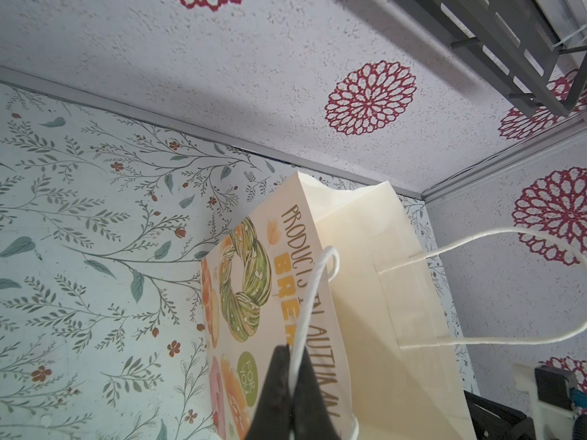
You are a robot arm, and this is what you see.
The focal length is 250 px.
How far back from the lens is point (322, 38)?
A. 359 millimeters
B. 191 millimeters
A
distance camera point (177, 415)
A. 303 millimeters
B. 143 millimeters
A
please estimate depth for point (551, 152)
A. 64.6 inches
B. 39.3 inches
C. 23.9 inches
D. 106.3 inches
C
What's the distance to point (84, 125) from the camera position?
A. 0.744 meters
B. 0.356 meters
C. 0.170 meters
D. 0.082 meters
B
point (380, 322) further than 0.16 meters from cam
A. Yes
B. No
A
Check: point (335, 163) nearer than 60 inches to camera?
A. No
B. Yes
B
